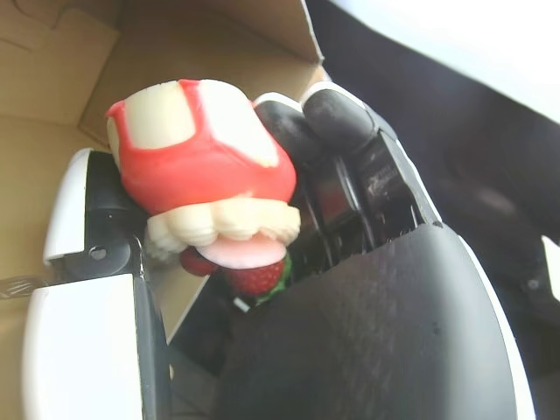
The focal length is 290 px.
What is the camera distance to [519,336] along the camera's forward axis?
706 millimetres
